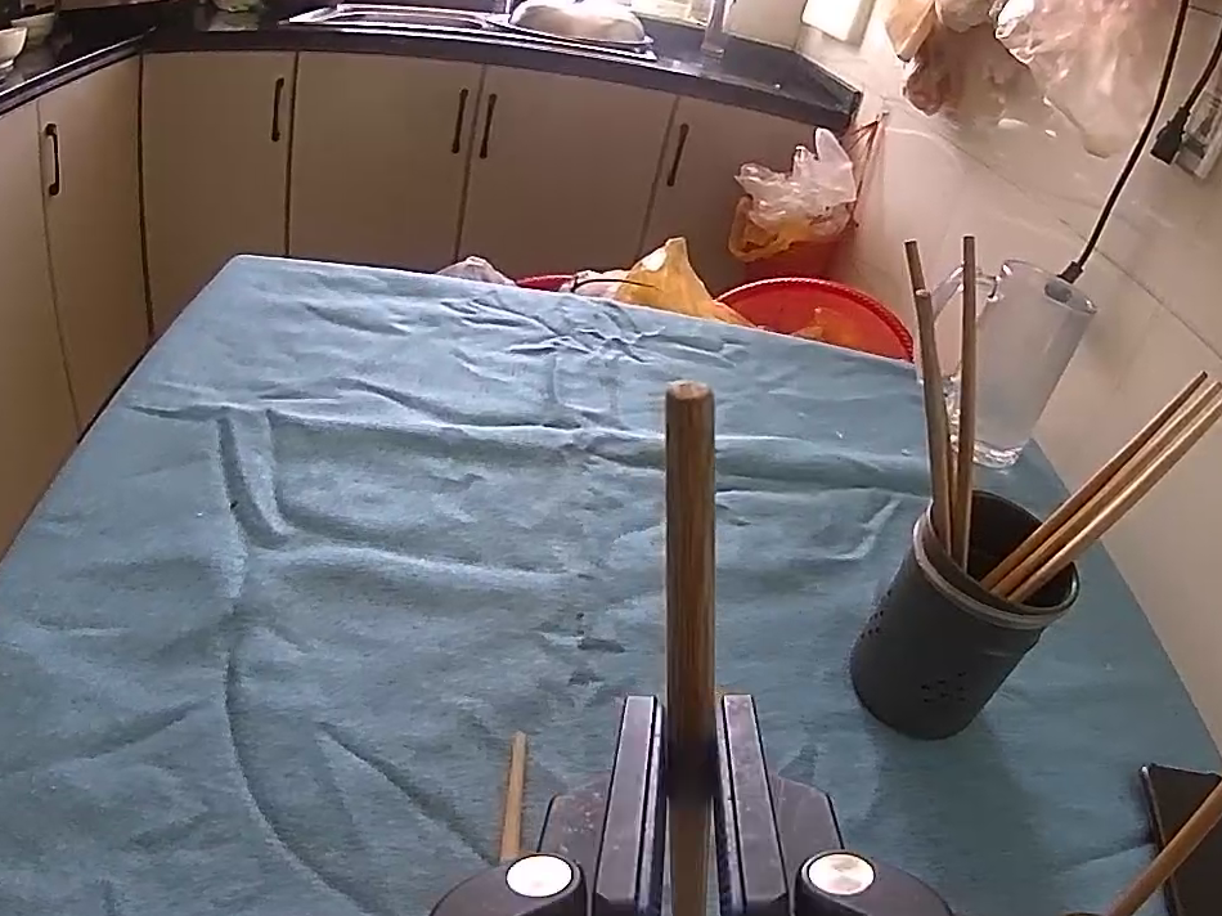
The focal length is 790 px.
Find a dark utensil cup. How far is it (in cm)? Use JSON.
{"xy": [942, 642], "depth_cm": 33.2}
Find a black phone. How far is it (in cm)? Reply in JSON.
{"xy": [1213, 897], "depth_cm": 31.0}
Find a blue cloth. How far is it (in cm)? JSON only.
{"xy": [356, 537], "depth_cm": 37.1}
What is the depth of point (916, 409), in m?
0.636
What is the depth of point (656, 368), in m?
0.570
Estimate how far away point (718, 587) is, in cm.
41.6
